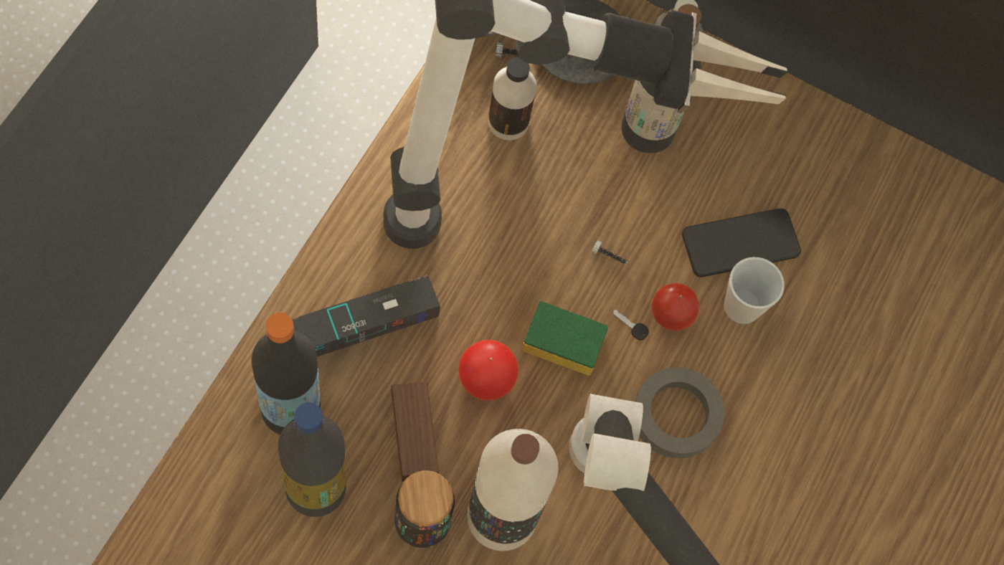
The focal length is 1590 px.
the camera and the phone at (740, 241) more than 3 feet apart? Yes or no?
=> Yes.
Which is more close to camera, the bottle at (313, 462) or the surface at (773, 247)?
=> The bottle at (313, 462).
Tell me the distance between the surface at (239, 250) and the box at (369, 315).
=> ~3 feet.
